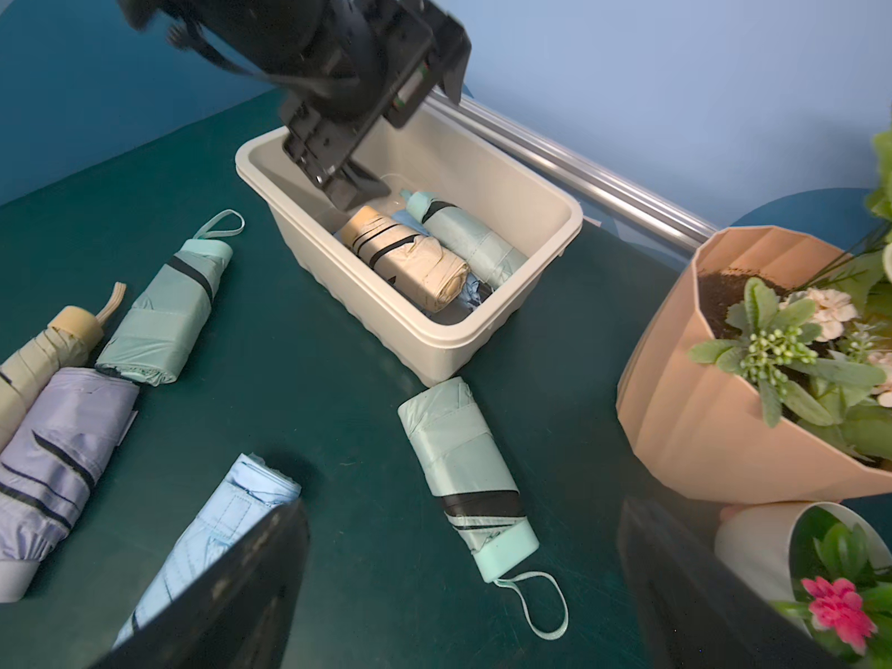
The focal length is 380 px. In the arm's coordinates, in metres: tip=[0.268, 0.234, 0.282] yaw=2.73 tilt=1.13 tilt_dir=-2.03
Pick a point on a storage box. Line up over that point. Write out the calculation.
Storage box: pixel (433, 341)
Going straight down, the gripper lands at: (424, 602)
Error right in the picture ≈ -0.006 m, ignoring height (the point only appears right of the landing spot because of the viewpoint)
Error up in the picture ≈ 0.142 m
Picture right, in the arm's axes = (cos(yaw), sin(yaw)) = (cos(2.73), sin(2.73)) = (-0.916, 0.400)
Picture up, in the arm's axes = (-sin(yaw), cos(yaw)) = (-0.400, -0.916)
Move = error right * picture right + error up * picture up = -0.006 * (-0.916, 0.400) + 0.142 * (-0.400, -0.916) = (-0.051, -0.132) m
Goal = tip + move = (0.268, 0.234) + (-0.051, -0.132) = (0.217, 0.102) m
Distance to move = sqrt((-0.051)^2 + (-0.132)^2) = 0.142 m
Already lined up (within 0.02 m)? 0.142 >= 0.02, so no
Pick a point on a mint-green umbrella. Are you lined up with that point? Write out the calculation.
Mint-green umbrella: pixel (455, 452)
Going straight down, the gripper lands at: (424, 602)
Error right in the picture ≈ 0.021 m
Error up in the picture ≈ 0.103 m
Picture right, in the arm's axes = (cos(yaw), sin(yaw)) = (cos(2.73), sin(2.73)) = (-0.916, 0.400)
Picture up, in the arm's axes = (-sin(yaw), cos(yaw)) = (-0.400, -0.916)
Move = error right * picture right + error up * picture up = 0.021 * (-0.916, 0.400) + 0.103 * (-0.400, -0.916) = (-0.060, -0.086) m
Goal = tip + move = (0.268, 0.234) + (-0.060, -0.086) = (0.208, 0.148) m
Distance to move = sqrt((-0.060)^2 + (-0.086)^2) = 0.105 m
Lined up (within 0.02 m)? 0.105 >= 0.02, so no
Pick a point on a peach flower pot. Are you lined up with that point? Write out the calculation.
Peach flower pot: pixel (735, 440)
Going straight down, the gripper lands at: (424, 602)
Error right in the picture ≈ 0.208 m
Error up in the picture ≈ 0.082 m
Picture right, in the arm's axes = (cos(yaw), sin(yaw)) = (cos(2.73), sin(2.73)) = (-0.916, 0.400)
Picture up, in the arm's axes = (-sin(yaw), cos(yaw)) = (-0.400, -0.916)
Move = error right * picture right + error up * picture up = 0.208 * (-0.916, 0.400) + 0.082 * (-0.400, -0.916) = (-0.223, 0.008) m
Goal = tip + move = (0.268, 0.234) + (-0.223, 0.008) = (0.045, 0.242) m
Distance to move = sqrt((-0.223)^2 + 0.008^2) = 0.223 m
Lined up (within 0.02 m)? 0.223 >= 0.02, so no
